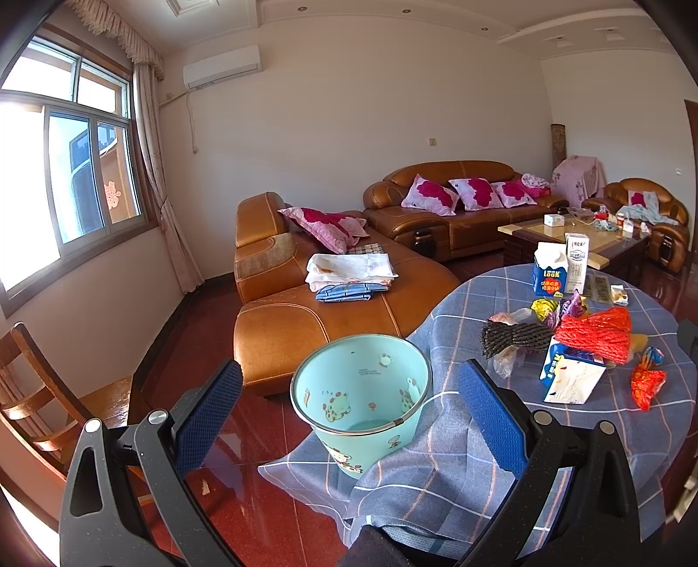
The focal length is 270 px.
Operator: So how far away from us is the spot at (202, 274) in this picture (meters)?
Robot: 2.578 meters.
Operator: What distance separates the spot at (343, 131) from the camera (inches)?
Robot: 97.4 inches.
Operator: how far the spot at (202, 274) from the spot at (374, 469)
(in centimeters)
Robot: 278.5 centimeters.
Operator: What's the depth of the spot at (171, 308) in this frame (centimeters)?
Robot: 202.6 centimeters.
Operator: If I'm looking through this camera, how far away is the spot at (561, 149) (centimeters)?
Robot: 296.5 centimeters.
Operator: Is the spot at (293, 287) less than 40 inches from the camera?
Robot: Nope.
